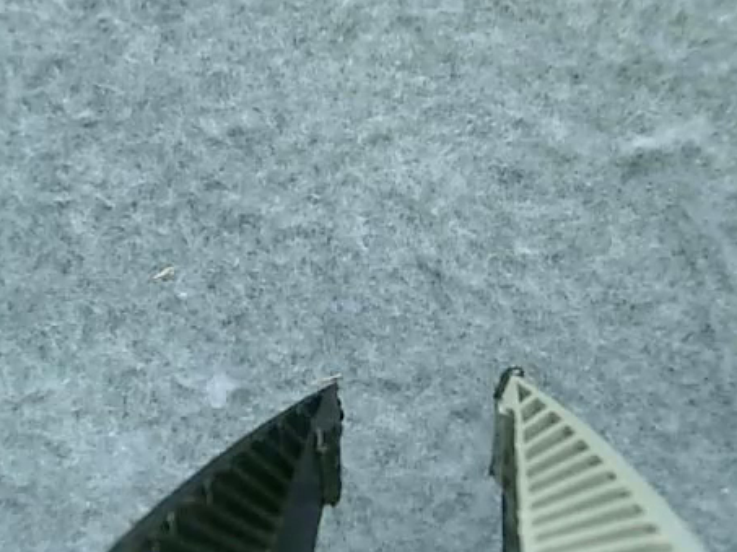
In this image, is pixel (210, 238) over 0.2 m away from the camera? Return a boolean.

False

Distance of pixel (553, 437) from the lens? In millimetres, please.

108 mm.

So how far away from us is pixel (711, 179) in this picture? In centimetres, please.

14 cm.

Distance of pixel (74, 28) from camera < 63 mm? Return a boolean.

False

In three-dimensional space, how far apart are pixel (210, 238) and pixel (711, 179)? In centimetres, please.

10 cm.

